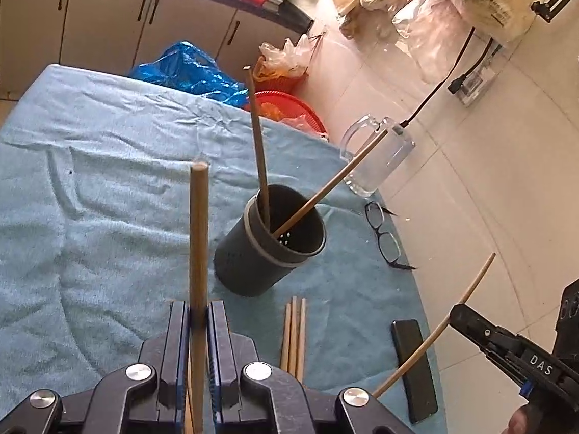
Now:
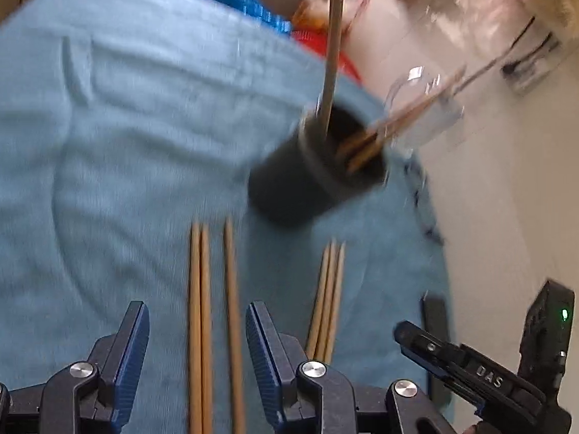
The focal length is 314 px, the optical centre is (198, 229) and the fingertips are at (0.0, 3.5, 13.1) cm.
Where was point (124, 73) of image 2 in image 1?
[101, 177]
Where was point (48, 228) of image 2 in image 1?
[60, 318]
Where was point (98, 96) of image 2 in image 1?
[83, 202]
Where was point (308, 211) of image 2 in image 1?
[265, 281]
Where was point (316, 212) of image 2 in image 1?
[274, 279]
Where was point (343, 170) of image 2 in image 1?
[286, 242]
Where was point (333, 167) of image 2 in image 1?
[277, 241]
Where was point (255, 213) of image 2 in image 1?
[222, 288]
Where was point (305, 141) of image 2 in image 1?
[249, 225]
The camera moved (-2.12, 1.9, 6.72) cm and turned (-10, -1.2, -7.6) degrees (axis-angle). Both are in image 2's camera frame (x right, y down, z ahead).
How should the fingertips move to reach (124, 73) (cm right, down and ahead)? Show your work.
Match in image 1: (101, 177)
Lens distortion: too large to triangulate
Depth by eye ≈ 27.7 cm
Right of the camera ≈ -7.3 cm
Down from the camera ≈ -15.5 cm
From the fingertips = (right, down, depth) − fingertips = (-7.3, -15.5, 27.7) − (0.0, 3.5, 13.1) = (-7.3, -19.0, 14.6) cm
Between the fingers? no
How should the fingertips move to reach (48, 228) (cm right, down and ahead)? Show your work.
Match in image 1: (60, 318)
Lens distortion: too large to triangulate
Depth by eye ≈ 19.5 cm
Right of the camera ≈ -10.1 cm
Down from the camera ≈ -0.1 cm
From the fingertips = (right, down, depth) − fingertips = (-10.1, -0.1, 19.5) − (0.0, 3.5, 13.1) = (-10.1, -3.6, 6.4) cm
Between the fingers? no
